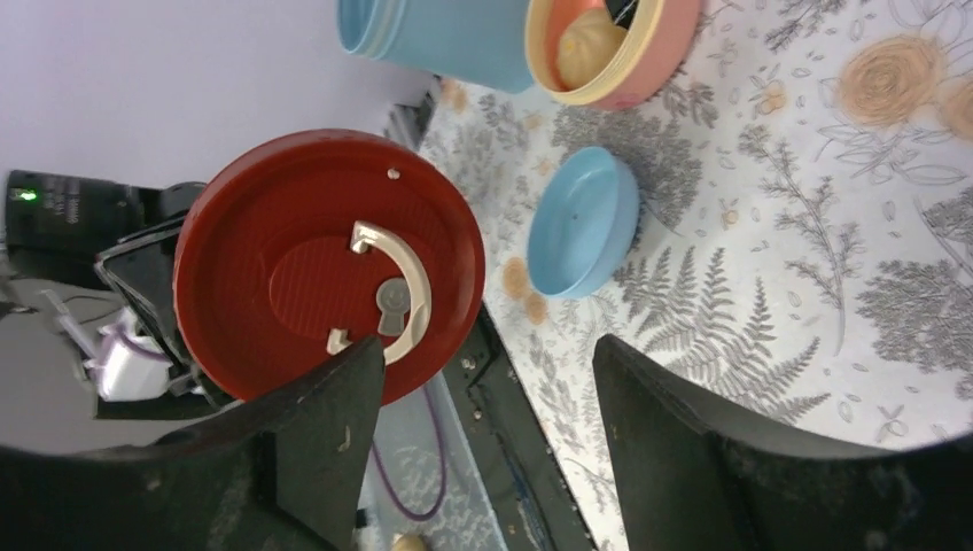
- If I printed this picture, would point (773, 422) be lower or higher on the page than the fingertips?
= lower
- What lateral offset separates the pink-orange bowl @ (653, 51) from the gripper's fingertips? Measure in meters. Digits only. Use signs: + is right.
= +0.097
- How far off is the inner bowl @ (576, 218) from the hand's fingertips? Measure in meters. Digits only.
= 0.259
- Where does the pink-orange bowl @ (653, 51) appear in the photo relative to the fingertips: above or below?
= above
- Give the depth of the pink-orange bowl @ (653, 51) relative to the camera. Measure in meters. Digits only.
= 0.294
